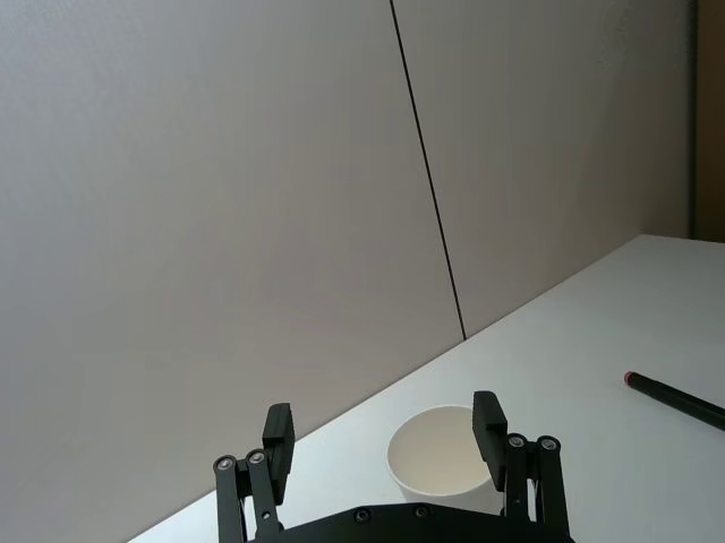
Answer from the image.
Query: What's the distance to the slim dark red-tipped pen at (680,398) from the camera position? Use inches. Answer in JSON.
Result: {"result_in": 16.7}
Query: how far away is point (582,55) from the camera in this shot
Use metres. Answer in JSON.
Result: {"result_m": 0.642}
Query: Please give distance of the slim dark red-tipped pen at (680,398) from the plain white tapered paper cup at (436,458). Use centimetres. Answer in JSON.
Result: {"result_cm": 26.0}
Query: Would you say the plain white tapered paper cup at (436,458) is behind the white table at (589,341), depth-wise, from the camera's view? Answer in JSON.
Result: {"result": false}
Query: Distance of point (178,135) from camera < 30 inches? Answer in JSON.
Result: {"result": true}
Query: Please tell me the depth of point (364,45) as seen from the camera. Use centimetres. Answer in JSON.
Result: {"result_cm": 48.0}
